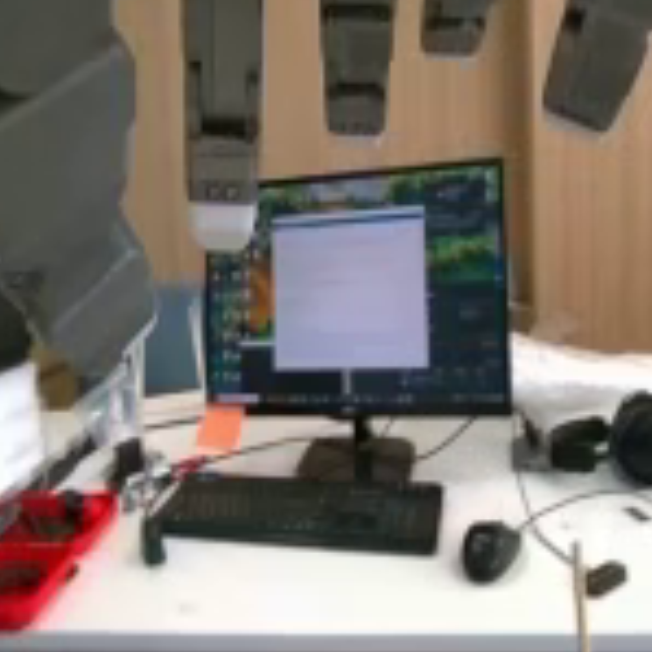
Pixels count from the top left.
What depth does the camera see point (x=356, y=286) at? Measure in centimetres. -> 106 cm.
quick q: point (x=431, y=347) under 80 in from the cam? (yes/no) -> Yes.
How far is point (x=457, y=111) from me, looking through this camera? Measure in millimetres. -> 2712 mm.
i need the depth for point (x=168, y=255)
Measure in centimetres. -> 295 cm.
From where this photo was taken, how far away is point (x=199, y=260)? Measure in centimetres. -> 293 cm.
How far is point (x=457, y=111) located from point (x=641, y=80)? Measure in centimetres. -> 76 cm.
